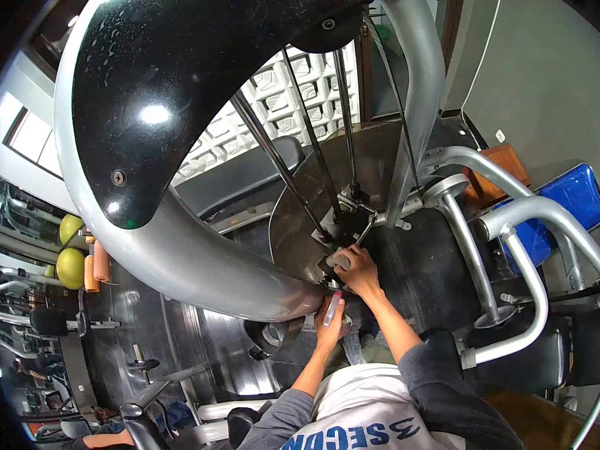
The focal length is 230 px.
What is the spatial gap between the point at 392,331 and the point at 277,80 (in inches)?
50.06

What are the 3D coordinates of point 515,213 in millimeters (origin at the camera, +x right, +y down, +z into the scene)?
(413, -30, 298)

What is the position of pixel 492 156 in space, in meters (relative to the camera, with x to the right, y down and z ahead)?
(1.183, -0.452, 1.018)

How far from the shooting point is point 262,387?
4.090 ft

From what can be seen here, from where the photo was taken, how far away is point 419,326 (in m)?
1.128

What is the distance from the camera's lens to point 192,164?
1.529 meters

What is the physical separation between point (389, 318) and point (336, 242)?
1.525 ft

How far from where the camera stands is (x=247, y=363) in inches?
51.56

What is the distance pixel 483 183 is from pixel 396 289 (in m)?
0.829

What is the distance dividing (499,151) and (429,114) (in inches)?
44.10

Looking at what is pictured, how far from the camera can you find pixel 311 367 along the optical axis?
0.422m

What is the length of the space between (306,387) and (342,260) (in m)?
0.314

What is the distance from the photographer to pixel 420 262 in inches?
49.64

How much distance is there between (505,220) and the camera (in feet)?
1.005

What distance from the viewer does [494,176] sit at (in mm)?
642

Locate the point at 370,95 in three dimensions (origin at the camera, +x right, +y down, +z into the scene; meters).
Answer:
(0.456, -0.890, 1.340)

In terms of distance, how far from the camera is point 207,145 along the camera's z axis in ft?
4.662
